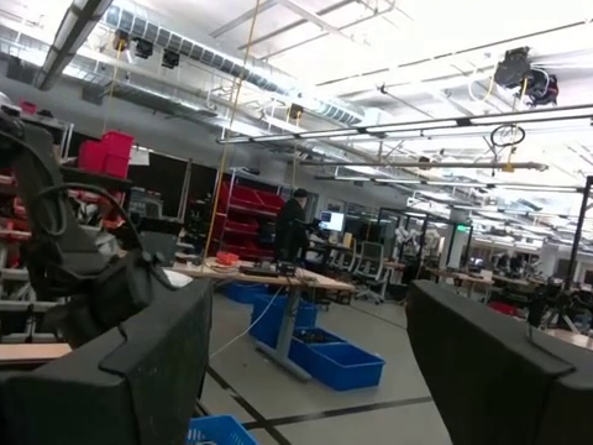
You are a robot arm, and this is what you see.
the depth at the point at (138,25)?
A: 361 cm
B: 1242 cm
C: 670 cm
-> A
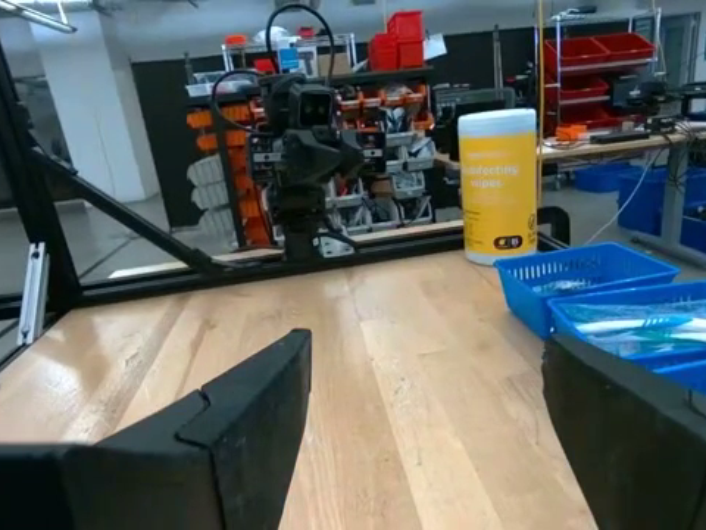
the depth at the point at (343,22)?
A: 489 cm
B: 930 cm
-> A
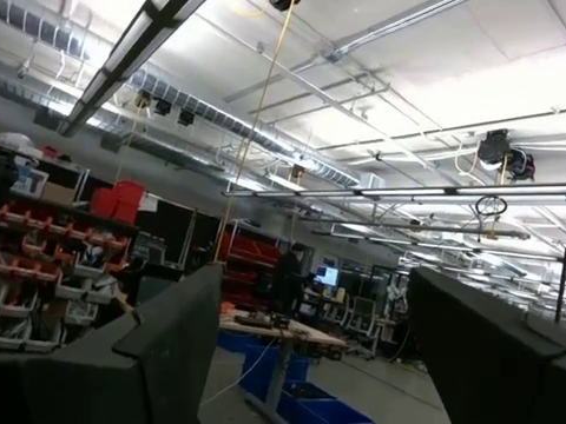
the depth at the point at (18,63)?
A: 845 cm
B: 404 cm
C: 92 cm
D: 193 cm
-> B
